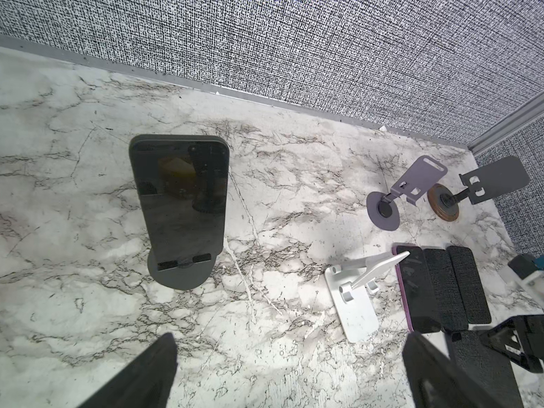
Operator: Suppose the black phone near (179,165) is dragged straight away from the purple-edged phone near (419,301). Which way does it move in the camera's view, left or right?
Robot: left
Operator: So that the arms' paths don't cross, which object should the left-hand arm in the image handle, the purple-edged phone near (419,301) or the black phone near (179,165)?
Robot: the black phone
